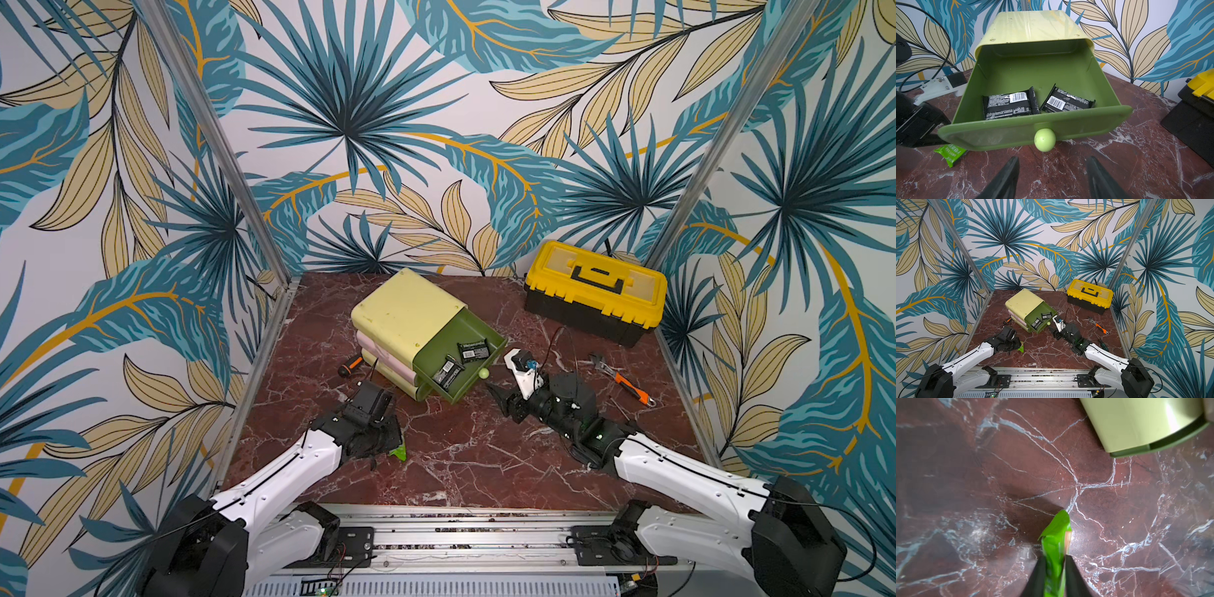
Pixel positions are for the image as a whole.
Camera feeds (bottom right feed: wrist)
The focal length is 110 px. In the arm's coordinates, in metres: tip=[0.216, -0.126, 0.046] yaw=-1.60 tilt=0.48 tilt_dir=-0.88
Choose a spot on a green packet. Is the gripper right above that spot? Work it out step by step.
Green packet: pixel (1055, 544)
Going straight down, the gripper lands at: (1054, 560)
Offset right in the picture ≈ -0.004 m
Offset up in the picture ≈ 0.019 m
Picture right, in the arm's axes = (cos(yaw), sin(yaw)) = (cos(-1.60), sin(-1.60)) = (-0.029, -1.000)
Picture up, in the arm's axes = (-sin(yaw), cos(yaw)) = (1.000, -0.029)
Move = offset right * picture right + offset up * picture up = -0.004 * (-0.029, -1.000) + 0.019 * (1.000, -0.029) = (0.019, 0.003) m
New position = tip + move = (0.216, -0.126) + (0.019, 0.003) = (0.235, -0.123) m
Distance to move = sqrt(0.019^2 + 0.003^2) = 0.019 m
Lined up (within 0.02 m)? 0.019 < 0.02, so yes
